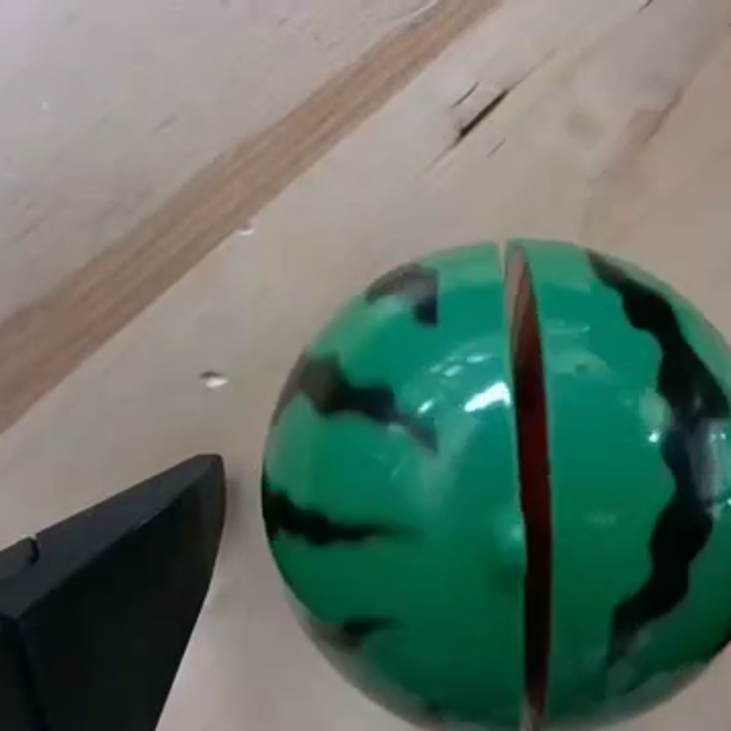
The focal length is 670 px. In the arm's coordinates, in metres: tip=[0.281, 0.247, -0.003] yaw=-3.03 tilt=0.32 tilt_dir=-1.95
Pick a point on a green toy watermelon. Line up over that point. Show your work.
Green toy watermelon: at (521, 474)
Spot straight below the gripper: (475, 490)
Offset right in the image ≈ -0.004 m
Offset up in the image ≈ 0.010 m
Image right, in the arm's axes = (cos(yaw), sin(yaw)) = (cos(-3.03), sin(-3.03)) = (-0.994, -0.111)
Image up, in the arm's axes = (-sin(yaw), cos(yaw)) = (0.111, -0.994)
Move = offset right × image right + offset up × image up = -0.004 × (-0.994, -0.111) + 0.010 × (0.111, -0.994) = (0.005, -0.009) m
Target = tip + move = (0.281, 0.247) + (0.005, -0.009) = (0.286, 0.238) m
Distance to move = √(0.005² + (-0.009)²) = 0.010 m
Lined up before moving (within 0.02 m)? 0.010 < 0.02, so yes
